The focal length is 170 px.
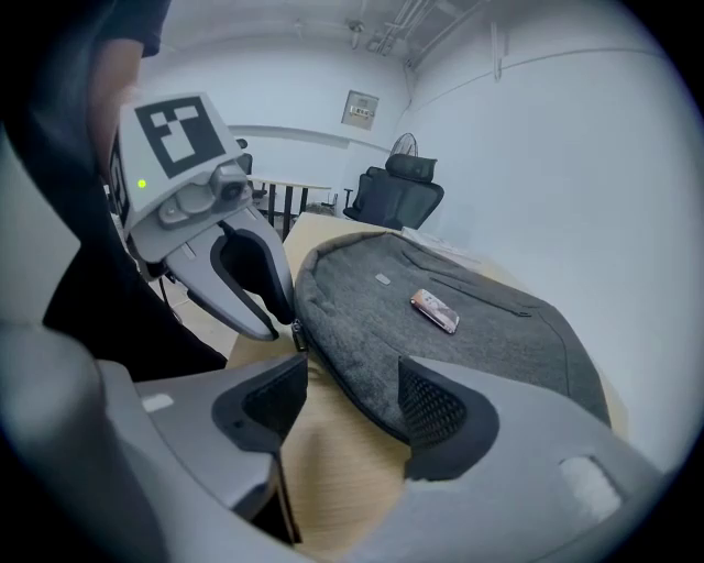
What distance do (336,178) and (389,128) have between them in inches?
46.07

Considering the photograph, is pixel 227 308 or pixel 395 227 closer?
pixel 227 308

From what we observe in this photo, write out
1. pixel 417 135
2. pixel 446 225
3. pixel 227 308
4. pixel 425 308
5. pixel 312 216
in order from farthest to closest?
pixel 417 135, pixel 446 225, pixel 312 216, pixel 425 308, pixel 227 308

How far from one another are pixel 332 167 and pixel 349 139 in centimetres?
50.7

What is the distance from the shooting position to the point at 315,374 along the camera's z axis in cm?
15.1

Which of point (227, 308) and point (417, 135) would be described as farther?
point (417, 135)

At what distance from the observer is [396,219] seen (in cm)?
96.7

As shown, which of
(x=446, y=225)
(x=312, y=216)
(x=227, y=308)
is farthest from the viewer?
(x=446, y=225)

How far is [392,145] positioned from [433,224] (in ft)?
5.96

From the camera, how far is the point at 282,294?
0.495ft

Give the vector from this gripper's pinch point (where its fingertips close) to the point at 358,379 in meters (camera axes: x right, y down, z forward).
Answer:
(0.011, 0.028, 0.011)

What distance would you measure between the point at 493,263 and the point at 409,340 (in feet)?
2.78

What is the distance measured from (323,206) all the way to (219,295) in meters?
2.67

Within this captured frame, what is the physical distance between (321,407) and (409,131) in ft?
9.16

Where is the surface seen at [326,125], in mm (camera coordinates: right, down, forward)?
(-395, -2219, 1927)

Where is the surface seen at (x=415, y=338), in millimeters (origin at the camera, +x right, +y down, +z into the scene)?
(70, 69, 175)

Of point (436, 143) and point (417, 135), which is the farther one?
point (417, 135)

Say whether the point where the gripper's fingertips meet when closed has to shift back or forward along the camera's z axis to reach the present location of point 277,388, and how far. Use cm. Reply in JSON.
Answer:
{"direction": "back", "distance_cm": 4.0}

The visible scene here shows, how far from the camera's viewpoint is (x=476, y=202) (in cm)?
87.7

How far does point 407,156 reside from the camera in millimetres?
891

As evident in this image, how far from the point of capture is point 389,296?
0.23 meters

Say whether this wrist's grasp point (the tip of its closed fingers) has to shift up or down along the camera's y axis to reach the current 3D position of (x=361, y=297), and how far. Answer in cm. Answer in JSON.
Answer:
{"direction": "up", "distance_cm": 2.6}

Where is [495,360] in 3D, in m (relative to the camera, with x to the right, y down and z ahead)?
(0.174, 0.102, 0.154)

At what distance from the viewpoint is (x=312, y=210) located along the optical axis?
2443 mm

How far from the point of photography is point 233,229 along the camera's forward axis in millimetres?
120

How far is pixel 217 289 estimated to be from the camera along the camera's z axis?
97 millimetres

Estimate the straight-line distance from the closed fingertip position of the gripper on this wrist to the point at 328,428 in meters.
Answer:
0.08
